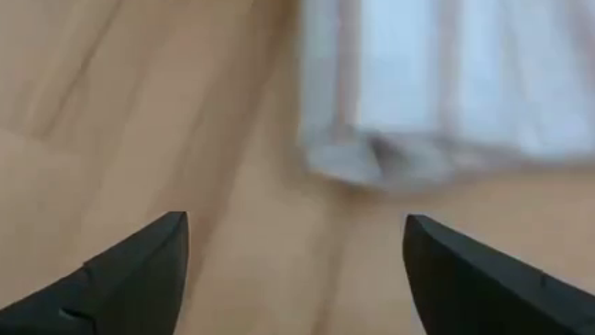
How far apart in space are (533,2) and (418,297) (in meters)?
0.17

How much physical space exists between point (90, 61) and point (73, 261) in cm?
7.8

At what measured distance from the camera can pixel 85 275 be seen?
0.227 ft

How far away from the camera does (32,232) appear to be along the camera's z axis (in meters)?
0.15

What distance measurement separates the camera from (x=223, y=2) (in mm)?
186

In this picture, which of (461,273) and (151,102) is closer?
(461,273)

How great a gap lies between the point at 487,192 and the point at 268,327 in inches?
3.86

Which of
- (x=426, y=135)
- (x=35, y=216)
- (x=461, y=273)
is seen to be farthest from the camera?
(x=426, y=135)

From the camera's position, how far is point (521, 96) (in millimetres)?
192

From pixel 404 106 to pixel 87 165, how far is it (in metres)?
0.12

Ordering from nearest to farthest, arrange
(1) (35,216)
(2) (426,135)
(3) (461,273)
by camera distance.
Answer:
1. (3) (461,273)
2. (1) (35,216)
3. (2) (426,135)

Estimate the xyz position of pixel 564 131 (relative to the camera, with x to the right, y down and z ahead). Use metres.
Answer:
(0.109, -0.015, 0.192)

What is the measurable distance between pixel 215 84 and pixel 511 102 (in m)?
0.12

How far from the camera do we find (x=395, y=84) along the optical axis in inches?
6.94

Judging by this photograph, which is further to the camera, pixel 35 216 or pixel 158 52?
pixel 158 52

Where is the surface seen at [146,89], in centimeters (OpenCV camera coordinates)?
(-6.0, -3.1, 17.0)

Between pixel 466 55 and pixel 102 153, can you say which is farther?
pixel 466 55

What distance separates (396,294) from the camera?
163 millimetres

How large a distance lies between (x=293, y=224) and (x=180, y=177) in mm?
45

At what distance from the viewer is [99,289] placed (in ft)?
0.21

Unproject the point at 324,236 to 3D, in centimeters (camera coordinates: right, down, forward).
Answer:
(1.0, 2.5, 16.5)

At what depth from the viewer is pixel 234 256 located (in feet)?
0.52

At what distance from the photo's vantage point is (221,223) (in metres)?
0.16
